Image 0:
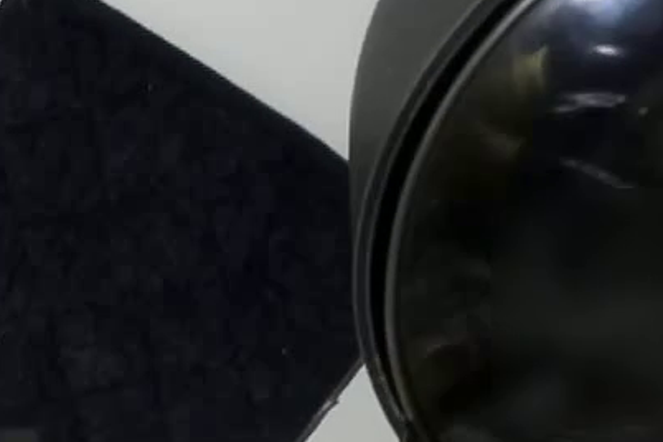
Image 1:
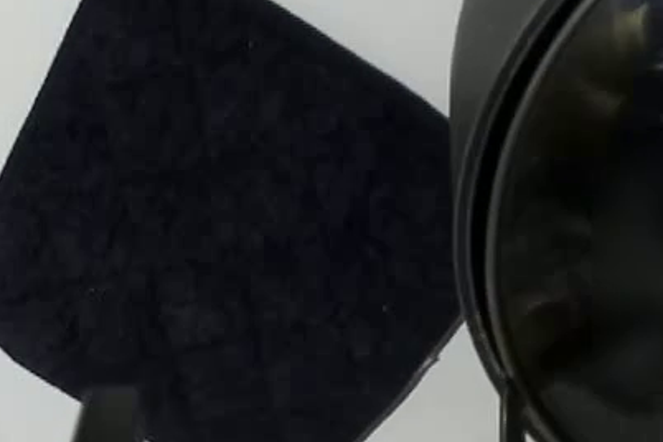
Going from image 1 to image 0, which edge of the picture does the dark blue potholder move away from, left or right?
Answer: Right.
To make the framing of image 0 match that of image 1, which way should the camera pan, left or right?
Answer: Left.
